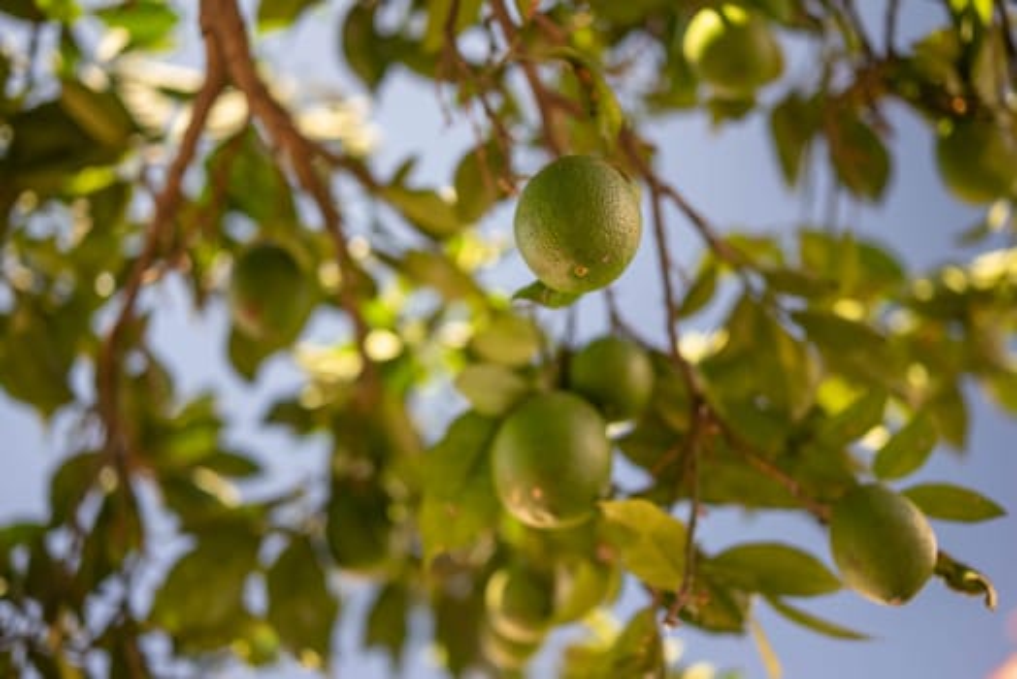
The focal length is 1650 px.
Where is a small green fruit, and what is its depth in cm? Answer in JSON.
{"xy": [552, 460], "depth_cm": 75.0}
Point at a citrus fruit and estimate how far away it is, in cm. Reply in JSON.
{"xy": [577, 224], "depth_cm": 62.3}
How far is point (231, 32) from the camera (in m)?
0.886
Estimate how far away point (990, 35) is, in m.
0.890
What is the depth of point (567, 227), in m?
0.624
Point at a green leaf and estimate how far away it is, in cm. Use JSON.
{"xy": [459, 487], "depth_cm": 81.8}
